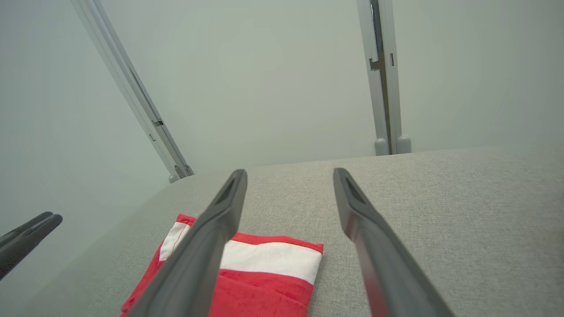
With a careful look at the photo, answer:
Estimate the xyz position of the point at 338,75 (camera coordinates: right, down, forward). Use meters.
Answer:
(0.189, -0.267, 0.696)

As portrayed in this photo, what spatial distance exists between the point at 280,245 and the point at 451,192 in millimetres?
226

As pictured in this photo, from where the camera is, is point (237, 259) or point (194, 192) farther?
point (194, 192)

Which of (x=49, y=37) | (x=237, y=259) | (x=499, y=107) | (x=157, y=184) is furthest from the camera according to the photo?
(x=157, y=184)

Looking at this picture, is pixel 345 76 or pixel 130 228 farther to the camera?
pixel 345 76

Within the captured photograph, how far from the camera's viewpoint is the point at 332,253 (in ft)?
0.80

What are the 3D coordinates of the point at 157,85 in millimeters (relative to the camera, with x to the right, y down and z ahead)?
(-569, -337, 996)

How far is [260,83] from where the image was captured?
809 millimetres

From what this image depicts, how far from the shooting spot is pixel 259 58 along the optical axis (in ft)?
2.51

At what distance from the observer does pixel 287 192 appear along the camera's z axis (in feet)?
1.26

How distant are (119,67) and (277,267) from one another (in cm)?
109.5

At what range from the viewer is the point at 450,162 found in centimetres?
32.3

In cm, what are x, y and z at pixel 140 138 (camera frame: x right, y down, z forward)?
(-61.4, -8.6, 94.7)

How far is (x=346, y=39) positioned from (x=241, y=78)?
39.8 cm

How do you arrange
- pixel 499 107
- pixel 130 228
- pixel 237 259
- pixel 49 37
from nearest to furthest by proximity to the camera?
pixel 237 259 → pixel 130 228 → pixel 499 107 → pixel 49 37

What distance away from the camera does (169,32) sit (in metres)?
0.83

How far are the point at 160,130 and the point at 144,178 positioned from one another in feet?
0.89

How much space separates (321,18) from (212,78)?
475 millimetres

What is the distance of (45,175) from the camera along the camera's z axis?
649mm

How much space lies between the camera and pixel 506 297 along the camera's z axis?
158 mm

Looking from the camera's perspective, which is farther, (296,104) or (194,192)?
(296,104)

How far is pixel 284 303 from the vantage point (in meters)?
0.18

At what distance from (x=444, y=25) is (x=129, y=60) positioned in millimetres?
1205
